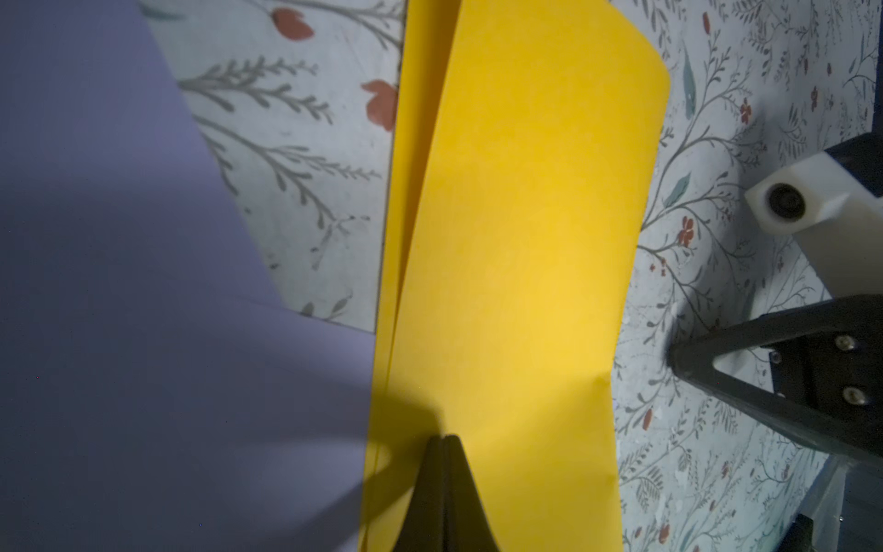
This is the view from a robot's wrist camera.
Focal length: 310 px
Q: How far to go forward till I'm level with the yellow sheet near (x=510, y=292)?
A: Approx. 2.7 cm.
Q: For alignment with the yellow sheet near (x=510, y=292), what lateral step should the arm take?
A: For the yellow sheet near (x=510, y=292): 2.3 cm right.
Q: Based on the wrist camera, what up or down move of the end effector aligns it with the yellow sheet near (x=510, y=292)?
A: Just 3.6 cm up.
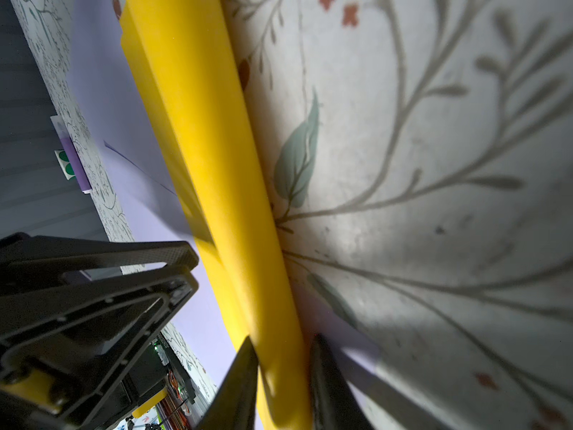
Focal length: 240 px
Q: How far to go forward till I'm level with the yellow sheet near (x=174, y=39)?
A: Approx. 0.9 cm.
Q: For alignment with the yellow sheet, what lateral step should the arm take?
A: For the yellow sheet: 2.9 cm left.
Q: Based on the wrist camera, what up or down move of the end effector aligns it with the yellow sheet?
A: Just 9.7 cm up.
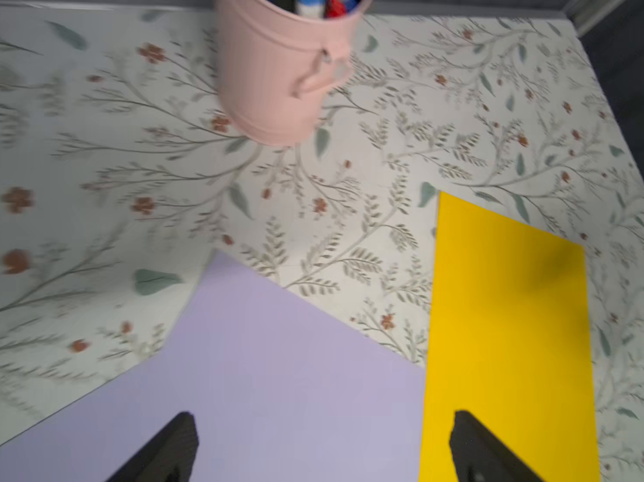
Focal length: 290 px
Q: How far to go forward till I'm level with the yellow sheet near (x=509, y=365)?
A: Approx. 14.7 cm.
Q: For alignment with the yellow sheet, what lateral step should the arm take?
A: For the yellow sheet: 18.4 cm right.
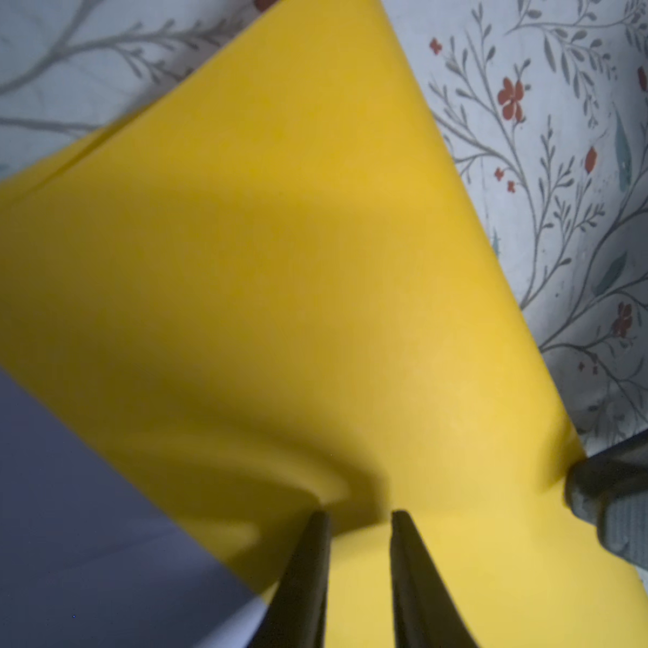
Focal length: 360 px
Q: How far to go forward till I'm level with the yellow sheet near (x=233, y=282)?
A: Approx. 0.9 cm.
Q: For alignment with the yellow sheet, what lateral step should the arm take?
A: For the yellow sheet: 2.6 cm left.
